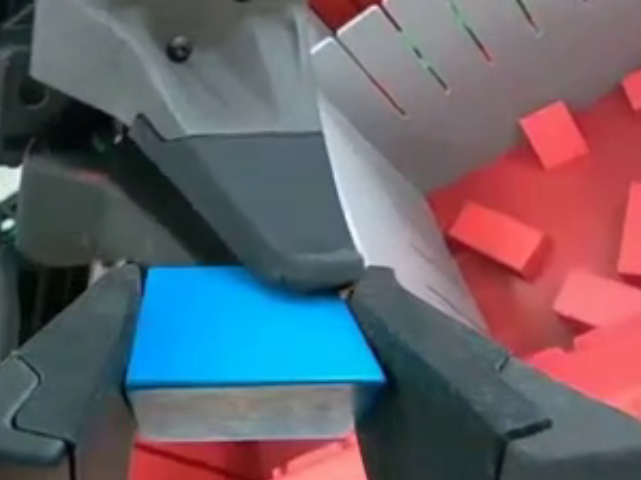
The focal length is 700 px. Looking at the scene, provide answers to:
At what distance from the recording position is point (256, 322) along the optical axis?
0.10 m

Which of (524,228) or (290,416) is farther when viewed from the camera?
(524,228)

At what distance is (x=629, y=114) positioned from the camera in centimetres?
51.0

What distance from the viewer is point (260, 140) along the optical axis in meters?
0.13

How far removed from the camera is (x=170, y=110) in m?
0.13

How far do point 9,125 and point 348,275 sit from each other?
96 mm

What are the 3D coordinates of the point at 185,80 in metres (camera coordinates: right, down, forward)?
(-0.026, -0.031, 0.132)

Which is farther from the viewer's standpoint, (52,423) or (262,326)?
(262,326)

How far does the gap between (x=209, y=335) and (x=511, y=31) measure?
408 millimetres

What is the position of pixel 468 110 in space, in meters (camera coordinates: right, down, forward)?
(0.099, -0.089, 0.500)

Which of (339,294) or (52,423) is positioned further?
(339,294)

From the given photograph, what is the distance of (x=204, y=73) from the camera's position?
136 millimetres

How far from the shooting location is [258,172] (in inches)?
4.87

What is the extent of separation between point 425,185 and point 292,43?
0.41 meters

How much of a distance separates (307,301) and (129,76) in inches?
2.27

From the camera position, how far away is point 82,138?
16.0cm

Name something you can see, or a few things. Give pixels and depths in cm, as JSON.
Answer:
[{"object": "blue block", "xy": [251, 331], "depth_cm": 9.7}]

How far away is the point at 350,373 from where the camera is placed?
90 millimetres
